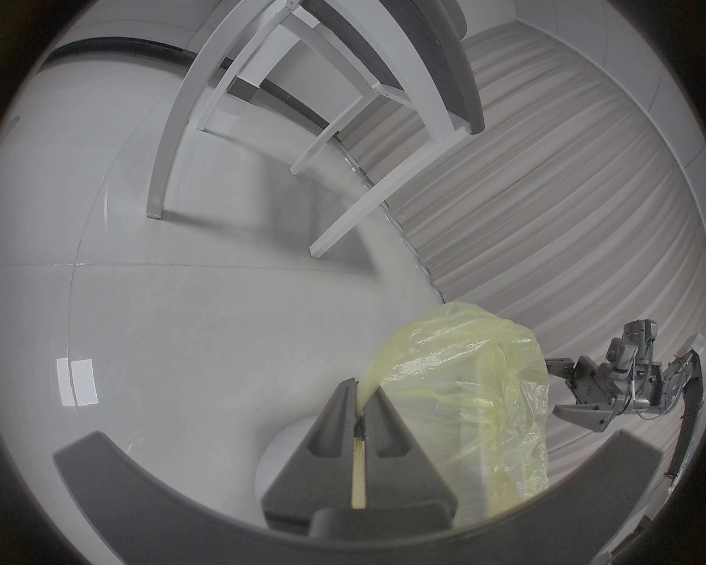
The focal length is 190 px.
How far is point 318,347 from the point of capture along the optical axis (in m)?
0.327

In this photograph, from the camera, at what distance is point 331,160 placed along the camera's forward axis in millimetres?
1119

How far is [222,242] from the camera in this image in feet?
0.917

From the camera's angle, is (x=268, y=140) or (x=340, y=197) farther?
(x=340, y=197)

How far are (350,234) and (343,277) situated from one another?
9.92 inches

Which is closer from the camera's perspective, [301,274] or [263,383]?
[263,383]

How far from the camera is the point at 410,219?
142.0 centimetres

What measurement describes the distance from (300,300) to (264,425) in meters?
0.218

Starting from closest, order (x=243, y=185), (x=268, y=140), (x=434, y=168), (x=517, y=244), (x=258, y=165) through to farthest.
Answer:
(x=243, y=185), (x=258, y=165), (x=268, y=140), (x=517, y=244), (x=434, y=168)

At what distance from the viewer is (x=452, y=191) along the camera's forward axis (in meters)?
1.221

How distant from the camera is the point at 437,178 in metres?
1.234

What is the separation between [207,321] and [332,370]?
217 mm

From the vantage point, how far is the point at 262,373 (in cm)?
23.2

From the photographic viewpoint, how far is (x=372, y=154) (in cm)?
152.9

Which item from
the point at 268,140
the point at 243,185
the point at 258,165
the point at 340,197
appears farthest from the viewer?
the point at 340,197

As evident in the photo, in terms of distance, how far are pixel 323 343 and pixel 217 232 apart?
27.3 cm

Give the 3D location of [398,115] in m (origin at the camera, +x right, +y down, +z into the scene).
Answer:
(0.425, -1.553, 1.373)

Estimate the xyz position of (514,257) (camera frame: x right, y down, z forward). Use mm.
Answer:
(1031, -169, 983)

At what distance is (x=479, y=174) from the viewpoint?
109.1 cm

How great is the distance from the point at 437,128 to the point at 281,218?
0.375m

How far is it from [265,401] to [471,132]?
0.540 meters

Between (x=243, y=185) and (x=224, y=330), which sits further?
(x=243, y=185)

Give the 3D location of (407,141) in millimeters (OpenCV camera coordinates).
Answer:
(463, -1201, 1346)
